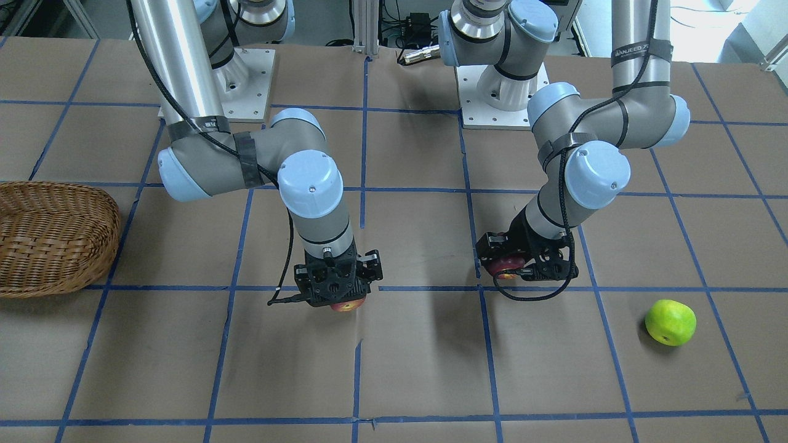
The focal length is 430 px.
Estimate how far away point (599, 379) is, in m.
0.79
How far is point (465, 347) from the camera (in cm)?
80.3
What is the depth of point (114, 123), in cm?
103.6
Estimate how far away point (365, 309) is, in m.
0.83
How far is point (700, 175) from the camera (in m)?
1.03
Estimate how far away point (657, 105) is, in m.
0.60
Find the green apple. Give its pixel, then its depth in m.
(671, 322), 0.774 m
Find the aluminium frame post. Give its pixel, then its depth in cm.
(366, 12), 109.0 cm
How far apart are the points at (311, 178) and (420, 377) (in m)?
0.45
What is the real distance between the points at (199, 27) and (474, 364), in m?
0.88
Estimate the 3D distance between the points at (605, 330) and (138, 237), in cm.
95.8
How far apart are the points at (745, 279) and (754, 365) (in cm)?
18.5
